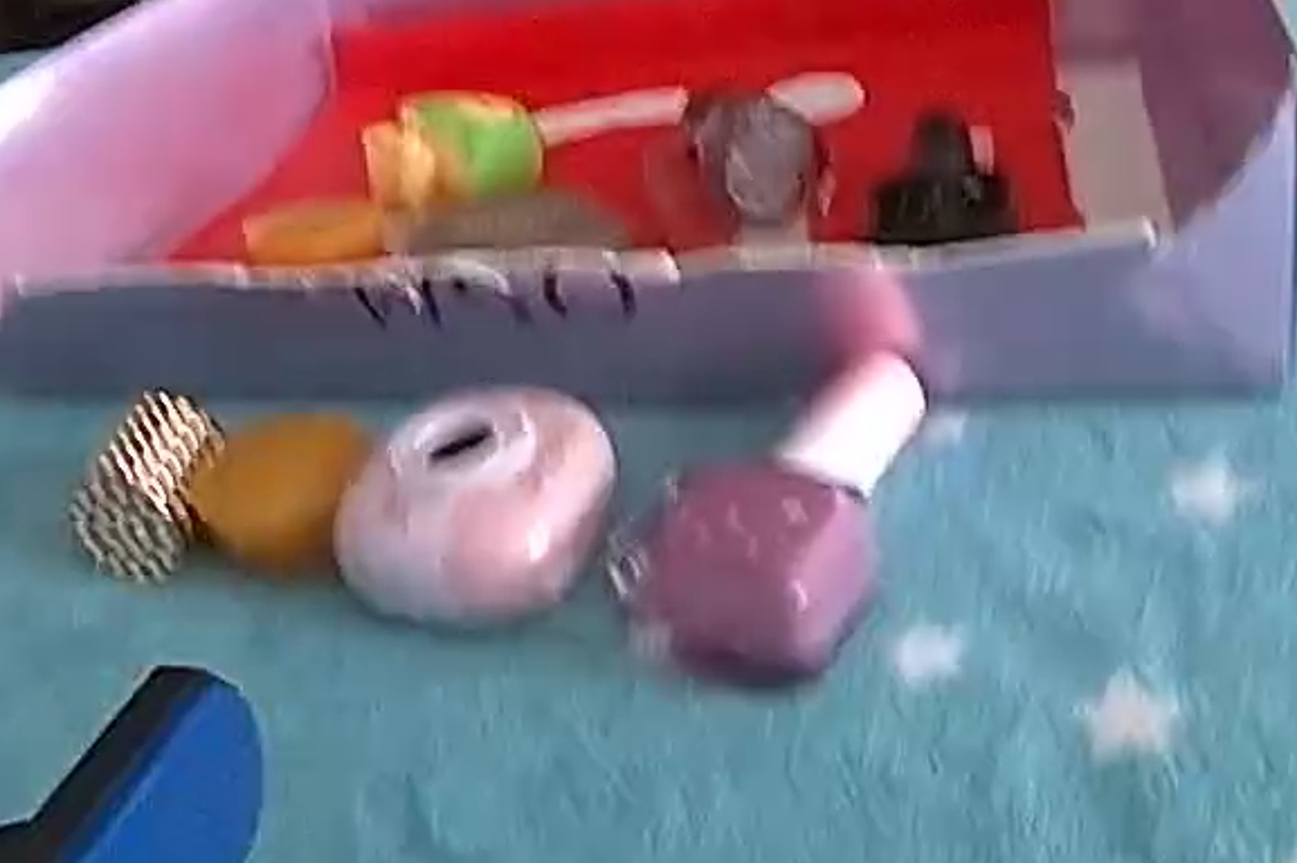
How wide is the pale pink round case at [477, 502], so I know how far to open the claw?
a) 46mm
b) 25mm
a

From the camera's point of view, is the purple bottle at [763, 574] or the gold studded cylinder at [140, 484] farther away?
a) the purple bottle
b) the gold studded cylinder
b

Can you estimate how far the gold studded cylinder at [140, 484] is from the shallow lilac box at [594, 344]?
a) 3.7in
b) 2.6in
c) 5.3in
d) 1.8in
a

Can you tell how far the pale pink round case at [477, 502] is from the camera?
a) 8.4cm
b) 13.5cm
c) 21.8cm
c

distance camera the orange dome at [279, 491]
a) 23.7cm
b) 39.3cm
a

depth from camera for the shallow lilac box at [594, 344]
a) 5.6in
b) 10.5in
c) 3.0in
b

